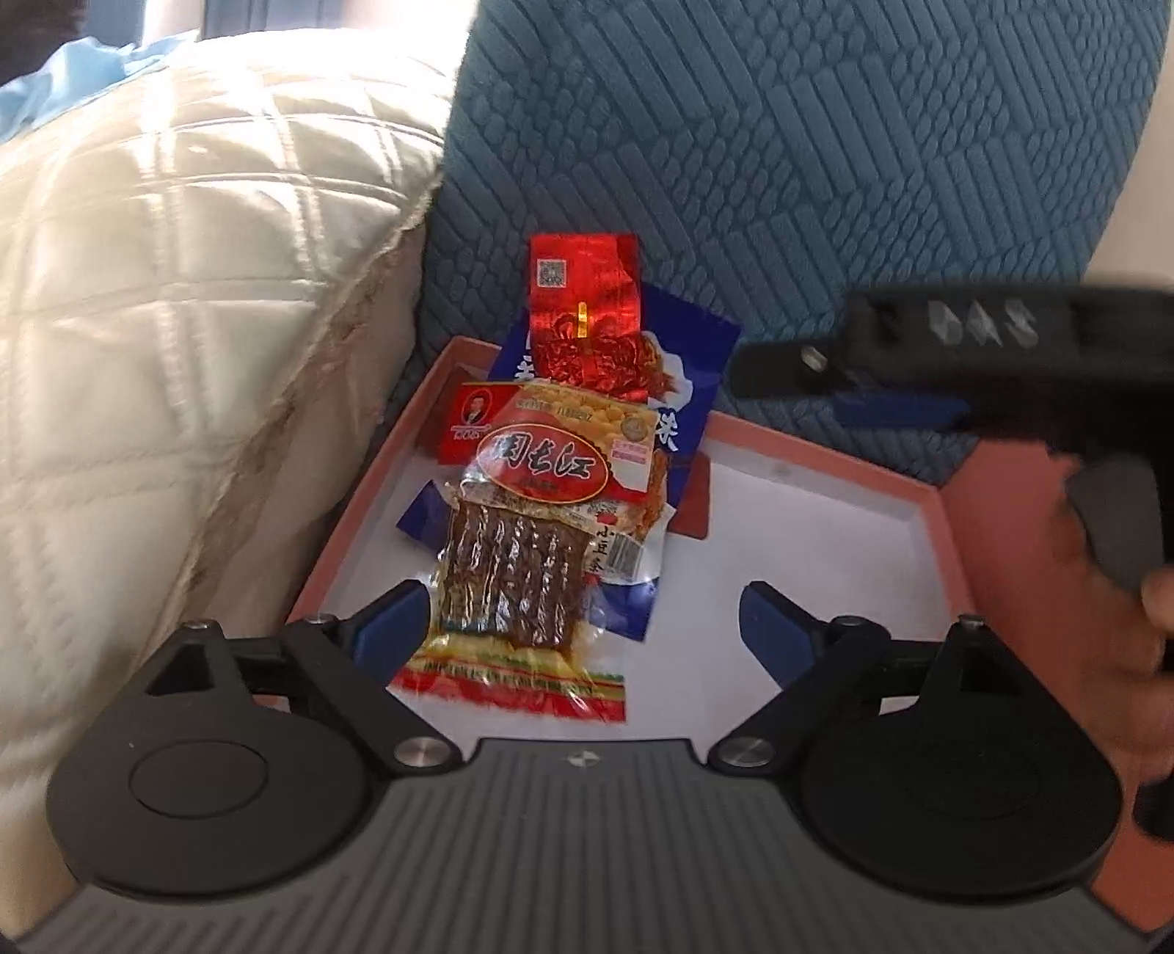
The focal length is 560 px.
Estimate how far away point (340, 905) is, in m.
0.034
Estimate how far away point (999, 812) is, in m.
0.040
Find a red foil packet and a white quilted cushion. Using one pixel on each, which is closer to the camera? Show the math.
Red foil packet: at (585, 279), depth ≈ 26.1 cm
White quilted cushion: at (202, 233), depth ≈ 10.9 cm
Compare the depths: 10.9 < 26.1
Closer: white quilted cushion
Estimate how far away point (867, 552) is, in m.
0.292
